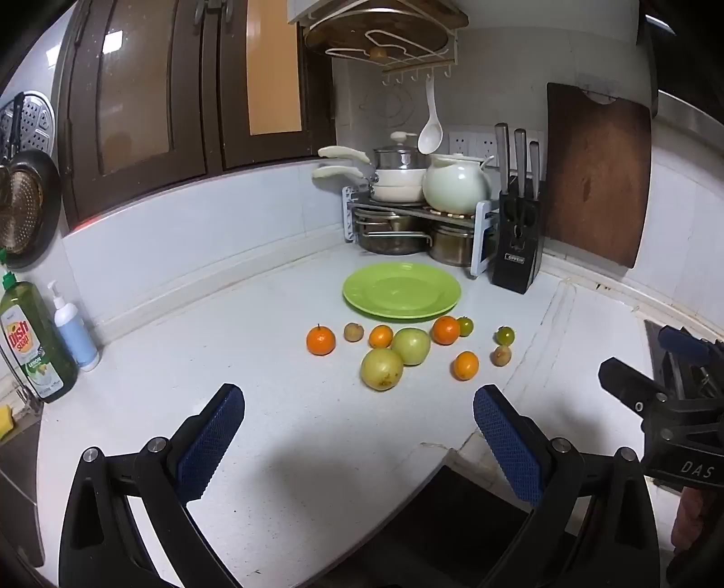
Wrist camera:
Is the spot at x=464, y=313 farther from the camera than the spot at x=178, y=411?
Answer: Yes
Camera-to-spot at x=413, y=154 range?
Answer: ~23.8 inches
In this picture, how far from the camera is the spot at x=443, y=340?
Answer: ~14.8 inches
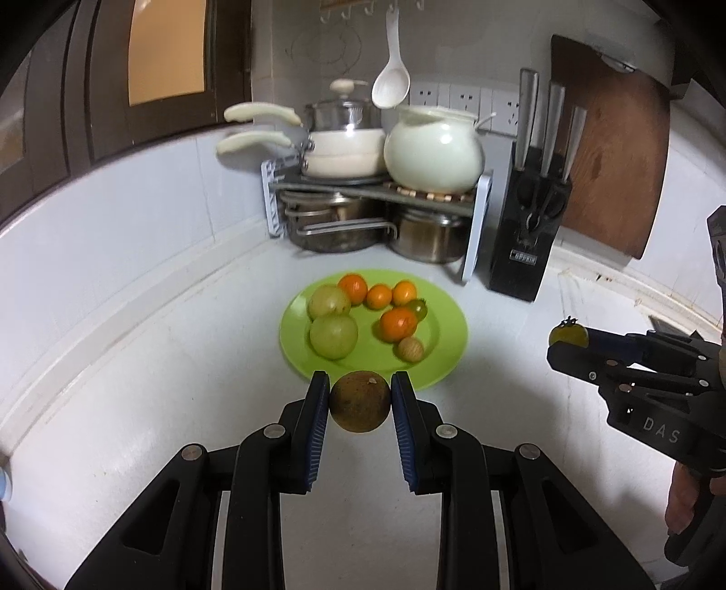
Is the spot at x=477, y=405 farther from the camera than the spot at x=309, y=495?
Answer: Yes
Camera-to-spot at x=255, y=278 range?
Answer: ~17.3 inches
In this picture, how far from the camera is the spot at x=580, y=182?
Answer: ~13.8 inches
